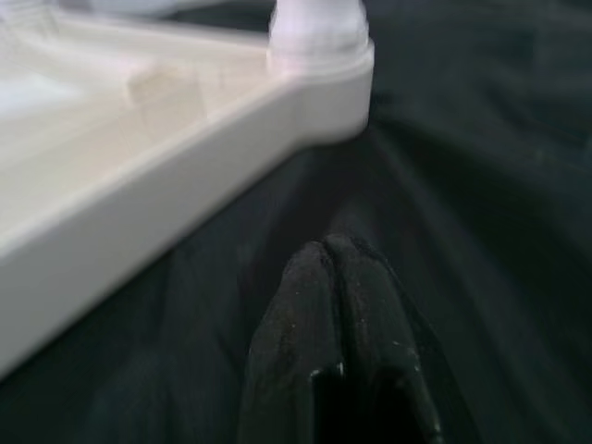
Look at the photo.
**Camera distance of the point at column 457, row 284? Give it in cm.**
13.1

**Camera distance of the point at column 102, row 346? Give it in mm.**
126

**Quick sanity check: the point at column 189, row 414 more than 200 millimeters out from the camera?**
Nope

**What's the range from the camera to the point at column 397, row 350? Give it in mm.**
59

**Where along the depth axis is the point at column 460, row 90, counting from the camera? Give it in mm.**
244

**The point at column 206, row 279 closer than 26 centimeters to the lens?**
Yep

